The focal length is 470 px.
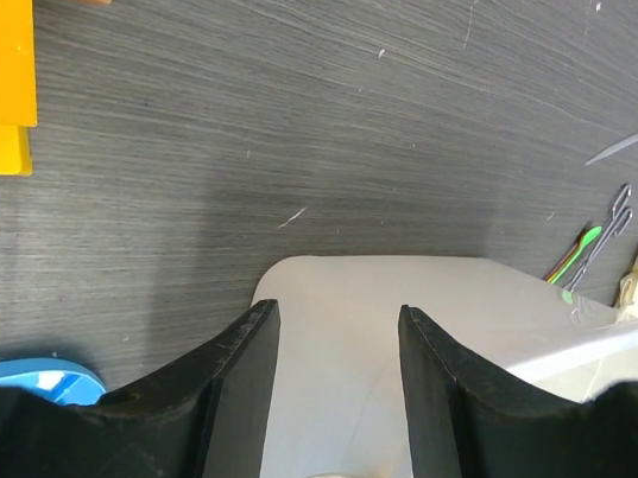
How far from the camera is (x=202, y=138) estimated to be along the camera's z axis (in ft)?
0.863

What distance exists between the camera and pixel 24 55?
13.1 centimetres

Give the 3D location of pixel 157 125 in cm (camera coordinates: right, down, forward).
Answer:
(-8.3, -5.9, 24.7)

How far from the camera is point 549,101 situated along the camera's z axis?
1.413ft

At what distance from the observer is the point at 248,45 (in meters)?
0.258

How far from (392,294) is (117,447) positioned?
0.791 feet

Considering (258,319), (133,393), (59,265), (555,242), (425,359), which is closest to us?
(133,393)

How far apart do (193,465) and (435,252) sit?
0.376 meters

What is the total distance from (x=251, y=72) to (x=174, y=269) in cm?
12.3

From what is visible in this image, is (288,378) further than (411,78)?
No

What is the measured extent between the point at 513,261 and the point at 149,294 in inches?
15.27

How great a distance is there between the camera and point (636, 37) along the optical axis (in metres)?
0.477

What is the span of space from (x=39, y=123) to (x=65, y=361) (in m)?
0.127

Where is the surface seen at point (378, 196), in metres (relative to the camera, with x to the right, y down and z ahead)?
(0.045, -0.032, 0.353)

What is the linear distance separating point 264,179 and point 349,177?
0.068 m

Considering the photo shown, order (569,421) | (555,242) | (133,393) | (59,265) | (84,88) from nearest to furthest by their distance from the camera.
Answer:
(569,421) → (133,393) → (84,88) → (59,265) → (555,242)

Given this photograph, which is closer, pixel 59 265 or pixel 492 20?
pixel 59 265

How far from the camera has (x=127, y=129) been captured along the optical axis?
240mm

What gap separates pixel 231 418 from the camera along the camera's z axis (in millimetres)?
83

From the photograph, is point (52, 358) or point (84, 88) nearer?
point (84, 88)

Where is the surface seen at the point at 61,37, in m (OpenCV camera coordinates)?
(-0.113, -0.089, 0.212)

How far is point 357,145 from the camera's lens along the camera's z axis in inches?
12.75

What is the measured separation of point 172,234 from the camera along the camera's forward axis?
27.3 centimetres
